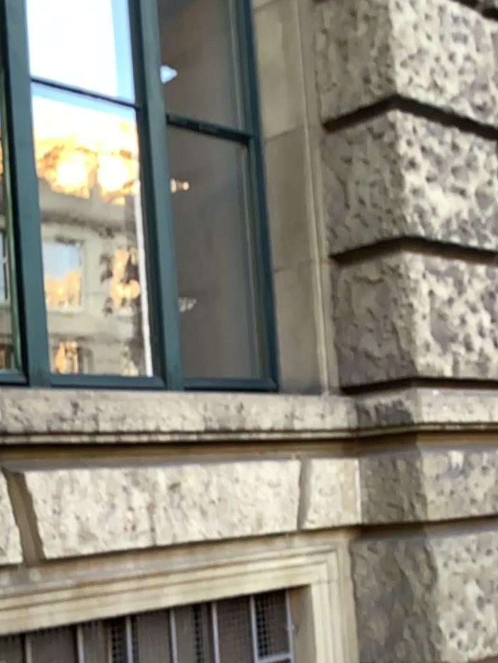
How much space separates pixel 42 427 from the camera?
303 centimetres

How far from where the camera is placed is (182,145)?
4.94 m

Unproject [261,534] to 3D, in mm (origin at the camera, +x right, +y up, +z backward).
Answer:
(42, -675, -3725)

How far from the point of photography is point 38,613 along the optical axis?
3.04 meters

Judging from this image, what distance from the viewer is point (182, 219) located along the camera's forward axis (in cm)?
497

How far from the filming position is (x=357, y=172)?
4088mm

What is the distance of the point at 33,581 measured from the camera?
3.04 meters

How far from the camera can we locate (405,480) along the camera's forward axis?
4.04m

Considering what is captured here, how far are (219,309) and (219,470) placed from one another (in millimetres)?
1361

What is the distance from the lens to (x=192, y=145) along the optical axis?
494 cm

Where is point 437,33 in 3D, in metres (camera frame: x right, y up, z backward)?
(0.72, 1.13, -4.29)

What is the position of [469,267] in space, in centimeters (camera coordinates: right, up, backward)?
(83, 24, -420)

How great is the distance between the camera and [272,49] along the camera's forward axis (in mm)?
4347

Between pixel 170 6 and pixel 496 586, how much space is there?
2747 mm
